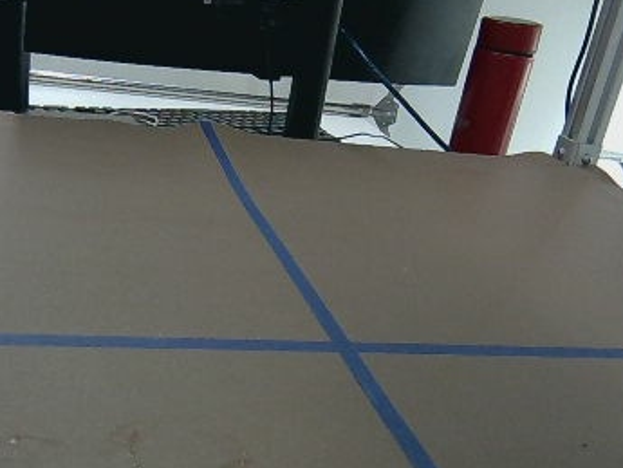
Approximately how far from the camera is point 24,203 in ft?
1.71

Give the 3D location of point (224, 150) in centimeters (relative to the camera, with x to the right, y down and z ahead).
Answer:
(-7.4, -7.0, 70.8)

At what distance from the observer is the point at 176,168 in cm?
64.6

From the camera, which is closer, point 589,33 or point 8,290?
point 8,290

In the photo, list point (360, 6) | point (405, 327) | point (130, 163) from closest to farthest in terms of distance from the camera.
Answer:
point (405, 327)
point (130, 163)
point (360, 6)

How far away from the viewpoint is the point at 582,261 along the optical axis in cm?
61.1

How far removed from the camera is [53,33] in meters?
0.80

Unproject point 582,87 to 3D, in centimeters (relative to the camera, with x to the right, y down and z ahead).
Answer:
(26.0, -14.0, 85.5)

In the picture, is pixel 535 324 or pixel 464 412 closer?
pixel 464 412

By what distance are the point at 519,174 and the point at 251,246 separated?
36.9cm

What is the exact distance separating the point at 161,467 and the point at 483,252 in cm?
34.4

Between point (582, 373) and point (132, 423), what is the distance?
9.57 inches

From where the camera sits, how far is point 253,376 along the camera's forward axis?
37.6 cm

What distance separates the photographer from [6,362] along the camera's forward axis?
13.62 inches

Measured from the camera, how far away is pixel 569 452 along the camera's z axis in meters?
0.37

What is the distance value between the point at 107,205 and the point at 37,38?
0.34 m

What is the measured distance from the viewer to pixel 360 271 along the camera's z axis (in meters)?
0.52

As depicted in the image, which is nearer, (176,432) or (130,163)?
(176,432)

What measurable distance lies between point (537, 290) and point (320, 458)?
0.26 m

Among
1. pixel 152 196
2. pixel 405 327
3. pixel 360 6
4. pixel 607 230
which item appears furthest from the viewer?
pixel 360 6

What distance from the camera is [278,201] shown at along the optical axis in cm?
61.5

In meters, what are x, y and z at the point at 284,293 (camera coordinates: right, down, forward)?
(-0.015, 0.033, 0.466)

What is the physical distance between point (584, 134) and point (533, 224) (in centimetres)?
22.9
